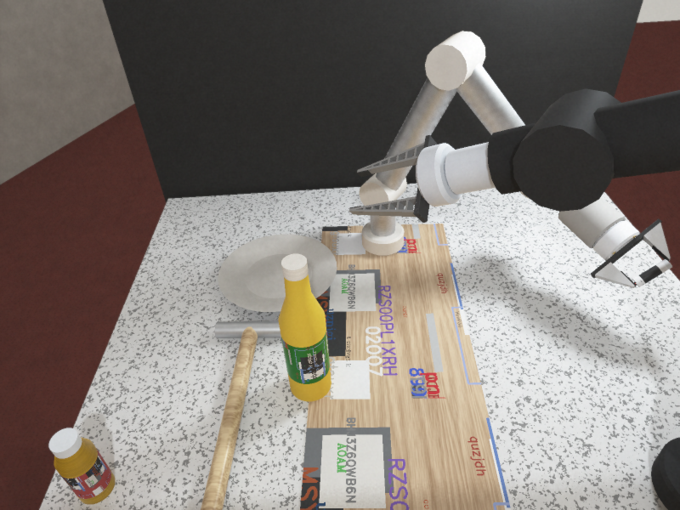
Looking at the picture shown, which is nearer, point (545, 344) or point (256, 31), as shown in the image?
point (545, 344)

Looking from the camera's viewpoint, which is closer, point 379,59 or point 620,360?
point 620,360

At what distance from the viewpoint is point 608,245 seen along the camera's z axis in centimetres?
72.4

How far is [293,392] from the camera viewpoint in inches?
28.09

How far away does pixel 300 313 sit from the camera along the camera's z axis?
0.613 m

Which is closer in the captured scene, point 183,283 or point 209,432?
point 209,432

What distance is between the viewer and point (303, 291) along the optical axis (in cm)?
60.0

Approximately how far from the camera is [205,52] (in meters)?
0.963

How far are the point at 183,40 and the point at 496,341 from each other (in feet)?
2.546

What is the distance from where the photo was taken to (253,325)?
79.5 cm

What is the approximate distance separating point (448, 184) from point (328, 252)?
17.22 inches

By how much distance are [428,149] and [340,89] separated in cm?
53.0

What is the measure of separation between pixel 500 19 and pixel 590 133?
2.096 ft

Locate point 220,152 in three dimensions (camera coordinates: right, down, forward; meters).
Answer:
(-0.259, -0.222, 1.095)

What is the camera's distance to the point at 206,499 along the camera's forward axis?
58.7cm

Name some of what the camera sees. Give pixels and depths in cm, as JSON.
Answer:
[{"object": "plate", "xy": [263, 273], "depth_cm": 92.4}, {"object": "battery", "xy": [652, 273], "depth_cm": 70.7}, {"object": "bottle", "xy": [303, 333], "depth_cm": 62.3}, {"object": "hammer", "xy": [234, 403], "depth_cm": 68.6}]

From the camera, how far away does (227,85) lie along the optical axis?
1004 millimetres

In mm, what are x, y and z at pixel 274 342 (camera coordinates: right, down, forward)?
(-103, 138, 802)
